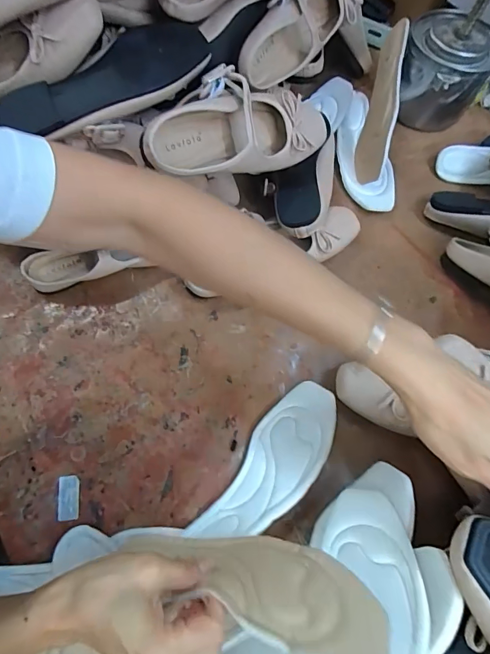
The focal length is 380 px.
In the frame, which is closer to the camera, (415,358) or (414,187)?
(415,358)

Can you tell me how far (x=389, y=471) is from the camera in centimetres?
39.3

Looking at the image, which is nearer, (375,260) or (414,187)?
(375,260)

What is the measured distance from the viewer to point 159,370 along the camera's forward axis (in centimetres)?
45.7

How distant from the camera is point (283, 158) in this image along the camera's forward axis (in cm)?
43.2

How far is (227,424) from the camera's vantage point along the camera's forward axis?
44.1 centimetres

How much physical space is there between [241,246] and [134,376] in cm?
26.9

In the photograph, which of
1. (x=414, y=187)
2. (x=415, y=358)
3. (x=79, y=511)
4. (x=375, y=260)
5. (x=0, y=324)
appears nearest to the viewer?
(x=415, y=358)

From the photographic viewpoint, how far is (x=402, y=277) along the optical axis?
1.697 feet

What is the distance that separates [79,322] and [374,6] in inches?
30.05

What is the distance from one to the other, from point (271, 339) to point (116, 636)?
303 millimetres

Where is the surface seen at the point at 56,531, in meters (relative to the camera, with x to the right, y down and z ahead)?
(-0.192, 0.203, 0.397)

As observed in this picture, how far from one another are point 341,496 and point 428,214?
0.40 meters

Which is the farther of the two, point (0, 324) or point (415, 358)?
point (0, 324)

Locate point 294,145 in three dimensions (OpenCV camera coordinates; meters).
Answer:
(0.055, -0.211, 0.426)

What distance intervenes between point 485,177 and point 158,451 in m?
0.60

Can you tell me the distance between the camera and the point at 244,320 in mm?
481

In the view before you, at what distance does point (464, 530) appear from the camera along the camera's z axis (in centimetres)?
30.9

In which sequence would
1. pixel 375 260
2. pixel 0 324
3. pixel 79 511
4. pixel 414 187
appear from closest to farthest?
pixel 79 511
pixel 0 324
pixel 375 260
pixel 414 187

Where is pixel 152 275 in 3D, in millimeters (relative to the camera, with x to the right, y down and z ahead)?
(-125, -71, 495)

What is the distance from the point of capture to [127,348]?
0.46 metres

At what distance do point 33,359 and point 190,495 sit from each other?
242 mm

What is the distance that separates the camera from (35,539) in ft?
1.28
